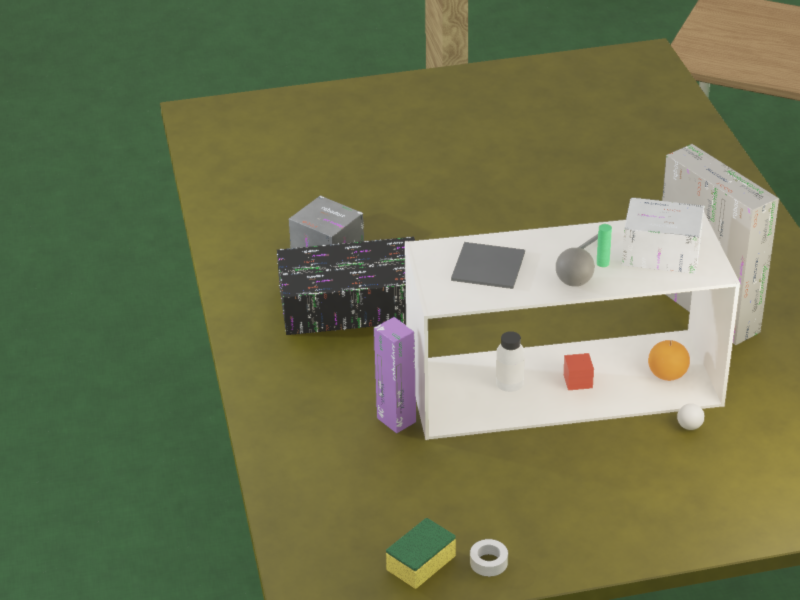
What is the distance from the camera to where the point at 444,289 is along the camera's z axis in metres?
2.507

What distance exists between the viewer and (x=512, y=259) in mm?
2553

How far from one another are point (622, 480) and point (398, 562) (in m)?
0.378

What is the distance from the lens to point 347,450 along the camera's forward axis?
2586 millimetres

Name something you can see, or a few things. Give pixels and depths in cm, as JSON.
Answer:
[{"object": "sponge", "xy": [421, 552], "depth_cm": 236.1}, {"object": "box", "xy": [662, 235], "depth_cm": 249.7}]

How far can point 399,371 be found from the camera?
2546 mm

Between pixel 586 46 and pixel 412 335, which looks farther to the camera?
pixel 586 46

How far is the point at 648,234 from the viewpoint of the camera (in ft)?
8.206

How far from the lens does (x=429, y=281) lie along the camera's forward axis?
2523mm

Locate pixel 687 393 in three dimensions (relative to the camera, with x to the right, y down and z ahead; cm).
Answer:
(44.3, 14.4, 266.7)

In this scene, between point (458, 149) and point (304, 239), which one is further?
point (458, 149)

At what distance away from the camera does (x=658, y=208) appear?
254.4cm

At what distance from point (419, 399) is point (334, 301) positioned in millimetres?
251

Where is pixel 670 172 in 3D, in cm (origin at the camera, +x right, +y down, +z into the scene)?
(42.8, -20.2, 274.0)

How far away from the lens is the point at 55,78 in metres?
5.112

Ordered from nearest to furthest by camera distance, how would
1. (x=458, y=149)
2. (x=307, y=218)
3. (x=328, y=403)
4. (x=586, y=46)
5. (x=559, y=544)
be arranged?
(x=559, y=544)
(x=328, y=403)
(x=307, y=218)
(x=458, y=149)
(x=586, y=46)

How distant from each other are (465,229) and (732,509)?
78.9 centimetres

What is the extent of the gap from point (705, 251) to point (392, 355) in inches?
19.32
